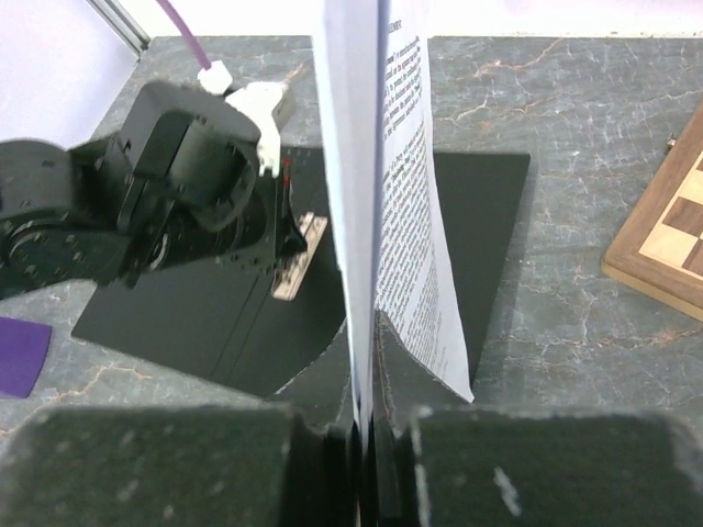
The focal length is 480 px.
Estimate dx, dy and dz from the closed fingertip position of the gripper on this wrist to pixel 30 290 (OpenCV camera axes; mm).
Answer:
(-186, -3, 124)

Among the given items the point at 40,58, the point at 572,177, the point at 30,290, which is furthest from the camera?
the point at 40,58

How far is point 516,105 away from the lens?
52.2 centimetres

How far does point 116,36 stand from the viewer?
0.862 meters

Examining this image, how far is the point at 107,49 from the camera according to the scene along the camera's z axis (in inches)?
33.54

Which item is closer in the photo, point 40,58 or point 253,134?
point 253,134

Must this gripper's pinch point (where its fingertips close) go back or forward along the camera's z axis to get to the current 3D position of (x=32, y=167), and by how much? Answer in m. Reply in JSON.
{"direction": "forward", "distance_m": 0.119}

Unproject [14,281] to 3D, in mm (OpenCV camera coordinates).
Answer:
(-184, 10, 266)

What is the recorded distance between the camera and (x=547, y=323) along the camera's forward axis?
414 millimetres

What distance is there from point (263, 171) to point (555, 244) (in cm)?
27.6

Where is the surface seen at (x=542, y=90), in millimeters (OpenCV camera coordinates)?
(213, -193, 518)

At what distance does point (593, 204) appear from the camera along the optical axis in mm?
444

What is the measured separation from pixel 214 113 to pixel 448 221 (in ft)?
0.916

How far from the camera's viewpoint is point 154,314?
0.575 m

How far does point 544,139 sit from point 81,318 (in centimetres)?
59.5

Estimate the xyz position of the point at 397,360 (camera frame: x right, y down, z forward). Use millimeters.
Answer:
(10, 21, 100)

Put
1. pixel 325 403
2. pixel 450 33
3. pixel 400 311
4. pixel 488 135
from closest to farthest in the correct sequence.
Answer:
pixel 325 403 → pixel 400 311 → pixel 488 135 → pixel 450 33

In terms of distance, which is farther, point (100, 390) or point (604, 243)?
point (100, 390)

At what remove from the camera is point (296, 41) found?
70.8 centimetres

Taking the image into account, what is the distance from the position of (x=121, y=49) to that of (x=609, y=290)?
89.7 cm

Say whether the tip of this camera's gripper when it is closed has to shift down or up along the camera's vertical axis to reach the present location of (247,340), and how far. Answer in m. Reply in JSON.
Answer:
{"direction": "down", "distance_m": 0.065}

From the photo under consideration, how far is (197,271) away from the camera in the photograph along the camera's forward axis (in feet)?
1.903

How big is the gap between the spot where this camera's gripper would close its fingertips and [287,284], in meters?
0.374

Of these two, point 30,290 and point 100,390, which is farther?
point 100,390

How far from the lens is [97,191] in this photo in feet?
0.975

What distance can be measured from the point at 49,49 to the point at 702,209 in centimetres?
91.7
